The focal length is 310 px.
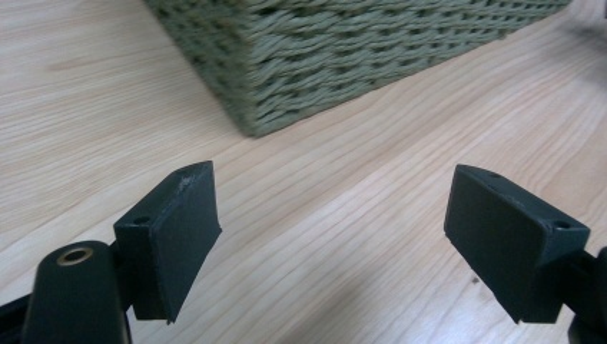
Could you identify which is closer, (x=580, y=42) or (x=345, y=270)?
(x=345, y=270)

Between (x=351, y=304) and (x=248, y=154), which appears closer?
(x=351, y=304)

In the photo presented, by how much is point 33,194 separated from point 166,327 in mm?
81

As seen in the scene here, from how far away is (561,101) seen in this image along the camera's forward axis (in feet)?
0.73

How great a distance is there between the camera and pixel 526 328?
0.406 ft

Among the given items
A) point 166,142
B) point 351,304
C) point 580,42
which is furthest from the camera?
point 580,42

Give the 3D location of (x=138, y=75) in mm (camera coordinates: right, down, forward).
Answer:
(-95, -56, 177)

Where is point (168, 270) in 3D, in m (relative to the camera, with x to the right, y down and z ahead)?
(-0.030, 0.021, 0.068)

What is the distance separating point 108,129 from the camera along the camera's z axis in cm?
15.2

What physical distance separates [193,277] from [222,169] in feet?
0.24

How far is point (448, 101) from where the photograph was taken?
204 mm

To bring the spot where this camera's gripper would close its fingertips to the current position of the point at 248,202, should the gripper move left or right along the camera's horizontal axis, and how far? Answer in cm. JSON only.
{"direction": "left", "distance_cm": 3.4}

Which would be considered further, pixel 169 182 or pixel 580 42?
pixel 580 42

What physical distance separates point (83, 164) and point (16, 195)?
0.086ft

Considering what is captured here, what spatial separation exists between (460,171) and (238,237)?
0.09m

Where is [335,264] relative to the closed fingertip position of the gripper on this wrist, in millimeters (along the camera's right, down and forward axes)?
(4, 31, 16)

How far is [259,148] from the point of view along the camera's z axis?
159 millimetres

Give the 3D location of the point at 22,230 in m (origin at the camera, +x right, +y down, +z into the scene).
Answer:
(-0.109, 0.022, 0.120)

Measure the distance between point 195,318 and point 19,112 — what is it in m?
0.14

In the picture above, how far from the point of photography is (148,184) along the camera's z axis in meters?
0.14

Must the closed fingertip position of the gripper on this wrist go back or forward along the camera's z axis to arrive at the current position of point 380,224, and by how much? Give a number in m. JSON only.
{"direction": "forward", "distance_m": 0.030}

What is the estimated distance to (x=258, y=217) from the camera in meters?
0.14

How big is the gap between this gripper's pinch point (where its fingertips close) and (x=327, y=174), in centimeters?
4.3

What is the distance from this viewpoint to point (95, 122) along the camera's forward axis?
6.05 inches

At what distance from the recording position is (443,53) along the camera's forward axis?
0.22 meters

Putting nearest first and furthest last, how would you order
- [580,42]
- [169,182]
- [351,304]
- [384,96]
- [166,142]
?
[169,182], [351,304], [166,142], [384,96], [580,42]

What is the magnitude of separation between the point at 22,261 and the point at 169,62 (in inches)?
4.94
